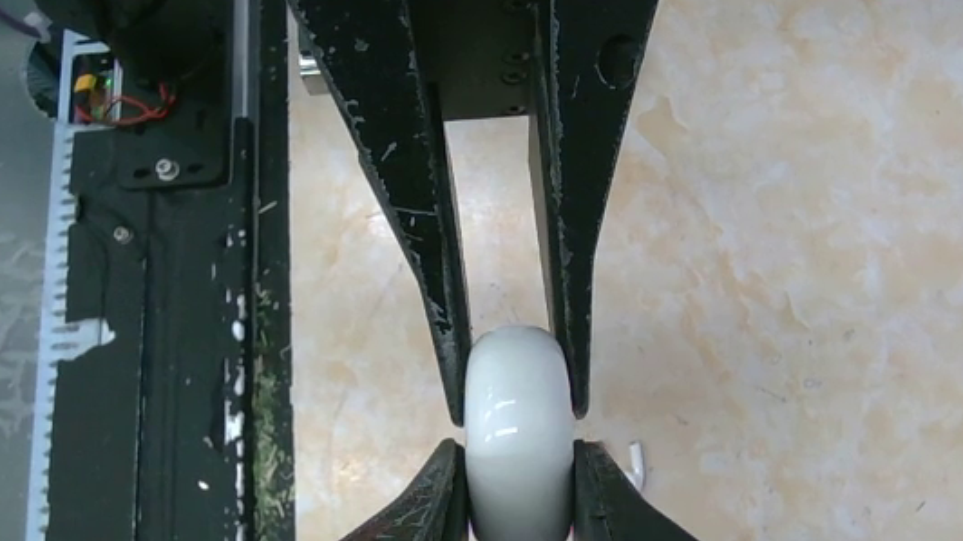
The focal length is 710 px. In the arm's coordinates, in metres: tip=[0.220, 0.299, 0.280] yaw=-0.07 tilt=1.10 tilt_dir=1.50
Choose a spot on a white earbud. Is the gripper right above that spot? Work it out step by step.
White earbud: pixel (518, 408)
Going straight down, the gripper lands at: (530, 454)
Gap right in the image ≈ -0.002 m
Gap up in the image ≈ 0.006 m
Image right, in the arm's axes = (cos(yaw), sin(yaw)) = (cos(-0.07), sin(-0.07)) = (0.998, -0.070)
Image up, in the arm's axes = (-sin(yaw), cos(yaw)) = (0.070, 0.998)
Move = gap right × image right + gap up × image up = -0.002 × (0.998, -0.070) + 0.006 × (0.070, 0.998) = (-0.002, 0.006) m
Goal = tip + move = (0.220, 0.299) + (-0.002, 0.006) = (0.218, 0.305) m
Length of the move = √((-0.002)² + 0.006²) = 0.006 m
Lined up (within 0.02 m)? 0.006 < 0.02, so yes
